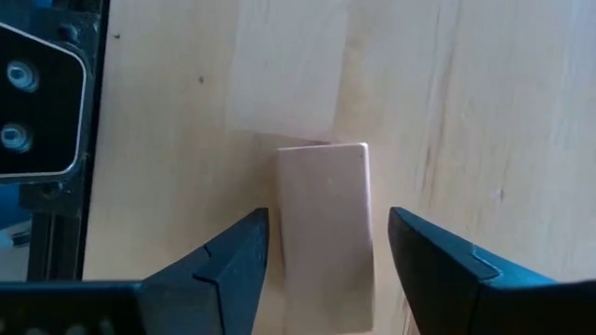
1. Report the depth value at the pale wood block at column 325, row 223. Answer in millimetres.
about 95 mm
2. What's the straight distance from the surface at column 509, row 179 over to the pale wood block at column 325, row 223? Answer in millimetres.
about 83 mm
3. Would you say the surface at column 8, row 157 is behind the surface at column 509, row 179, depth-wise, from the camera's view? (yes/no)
no
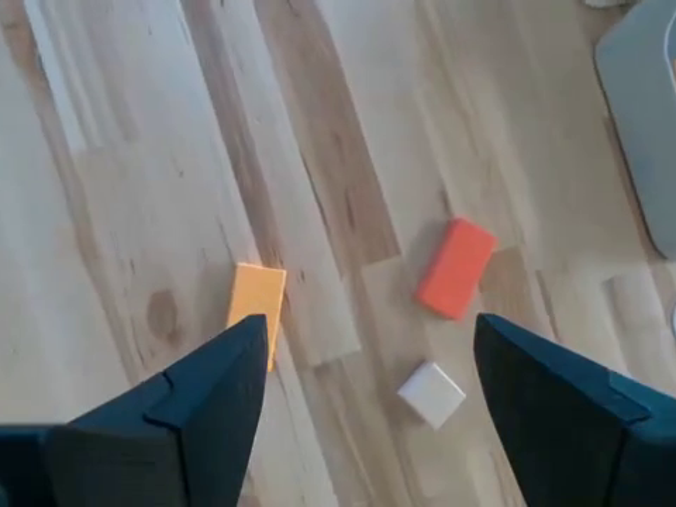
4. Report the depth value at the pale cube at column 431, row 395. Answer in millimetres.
about 287 mm
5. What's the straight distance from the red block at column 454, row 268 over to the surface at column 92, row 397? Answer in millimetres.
about 230 mm
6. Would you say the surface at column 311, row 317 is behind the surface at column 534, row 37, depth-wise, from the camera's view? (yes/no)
no
